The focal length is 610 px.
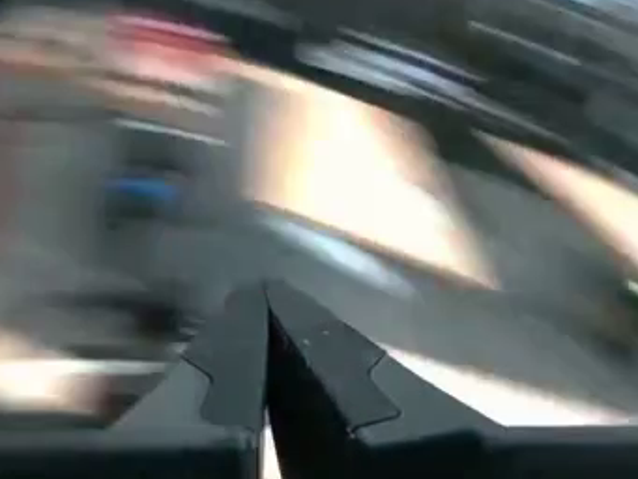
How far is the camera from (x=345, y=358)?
7.7 centimetres

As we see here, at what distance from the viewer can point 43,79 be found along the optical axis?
2.120 m

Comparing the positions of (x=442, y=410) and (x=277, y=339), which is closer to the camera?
(x=442, y=410)

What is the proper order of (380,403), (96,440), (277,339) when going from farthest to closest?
(277,339) > (380,403) > (96,440)

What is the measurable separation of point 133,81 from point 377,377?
2451mm

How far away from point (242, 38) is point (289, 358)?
106.99 inches

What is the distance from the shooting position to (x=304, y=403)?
79mm

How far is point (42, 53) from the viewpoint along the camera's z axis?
2144 millimetres

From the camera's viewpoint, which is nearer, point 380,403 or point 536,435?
point 536,435

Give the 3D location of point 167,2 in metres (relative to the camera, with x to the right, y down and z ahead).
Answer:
(-0.654, -1.027, 2.523)

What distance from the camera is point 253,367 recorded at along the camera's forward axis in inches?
2.84

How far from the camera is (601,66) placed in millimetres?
3074

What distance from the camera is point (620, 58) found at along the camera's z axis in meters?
3.071

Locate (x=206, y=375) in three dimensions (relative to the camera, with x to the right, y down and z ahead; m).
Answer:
(-0.013, 0.015, 0.069)

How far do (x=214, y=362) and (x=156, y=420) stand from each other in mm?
14

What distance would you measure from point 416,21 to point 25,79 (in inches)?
70.67

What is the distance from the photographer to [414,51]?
2.952 metres

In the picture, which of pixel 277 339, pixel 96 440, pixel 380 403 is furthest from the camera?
pixel 277 339

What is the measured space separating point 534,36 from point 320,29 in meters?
1.036

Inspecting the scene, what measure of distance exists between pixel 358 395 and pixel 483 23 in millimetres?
3185

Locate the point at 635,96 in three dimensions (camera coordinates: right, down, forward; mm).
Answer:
(1474, -684, 3105)

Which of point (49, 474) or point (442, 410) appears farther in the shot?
point (442, 410)

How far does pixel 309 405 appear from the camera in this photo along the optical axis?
77 mm
